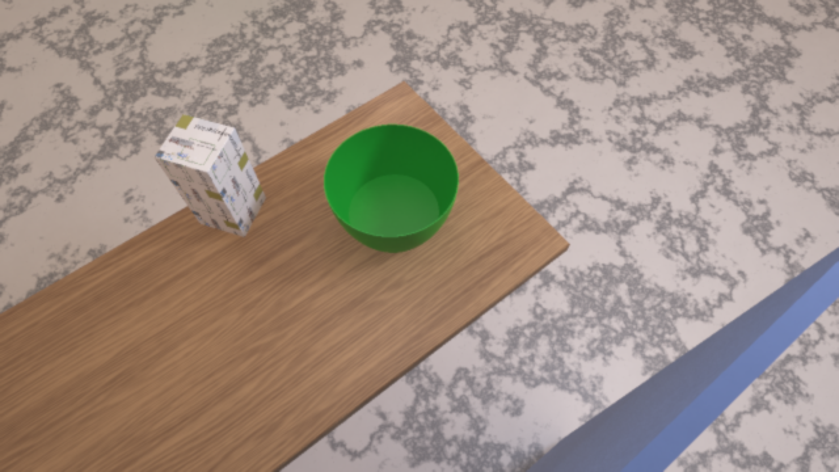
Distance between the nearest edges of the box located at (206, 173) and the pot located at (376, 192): 132 mm
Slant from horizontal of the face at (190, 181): 90°
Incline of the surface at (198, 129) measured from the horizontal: 0°
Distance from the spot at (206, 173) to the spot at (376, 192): 327 mm
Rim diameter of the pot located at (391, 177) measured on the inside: 225 mm
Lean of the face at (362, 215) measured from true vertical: 90°
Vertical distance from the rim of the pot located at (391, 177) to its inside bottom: 115 mm
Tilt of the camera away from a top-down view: 28°
